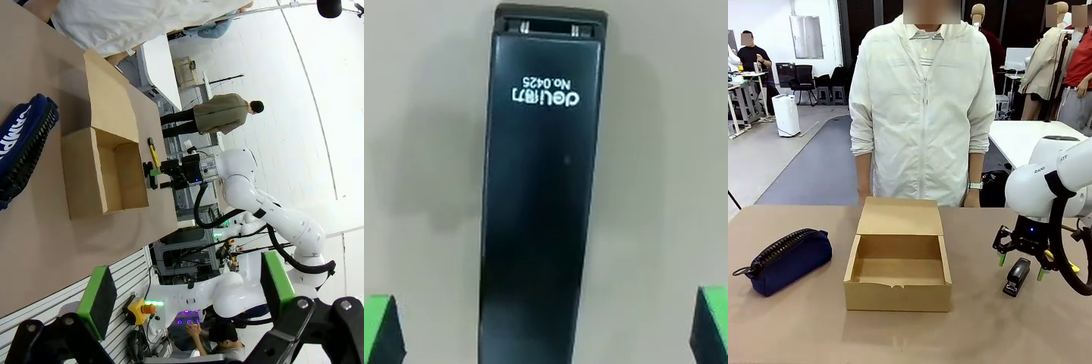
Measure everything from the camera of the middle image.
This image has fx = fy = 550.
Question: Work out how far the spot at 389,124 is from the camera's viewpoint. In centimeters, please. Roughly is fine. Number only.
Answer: 17

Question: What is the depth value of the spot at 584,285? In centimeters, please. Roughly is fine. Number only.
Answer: 20

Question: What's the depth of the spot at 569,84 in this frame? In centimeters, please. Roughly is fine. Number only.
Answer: 13

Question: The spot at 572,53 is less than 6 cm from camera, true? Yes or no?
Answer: no

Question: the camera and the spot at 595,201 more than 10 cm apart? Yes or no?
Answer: yes

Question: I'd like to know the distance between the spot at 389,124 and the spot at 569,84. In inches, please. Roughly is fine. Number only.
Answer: 3

